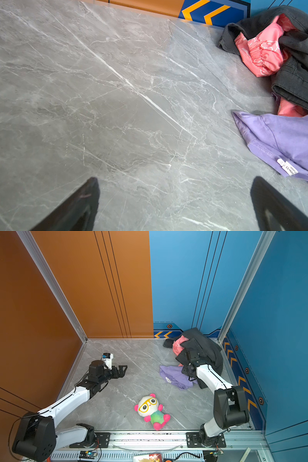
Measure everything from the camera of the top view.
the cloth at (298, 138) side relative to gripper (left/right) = right
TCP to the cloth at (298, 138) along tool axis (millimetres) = 195
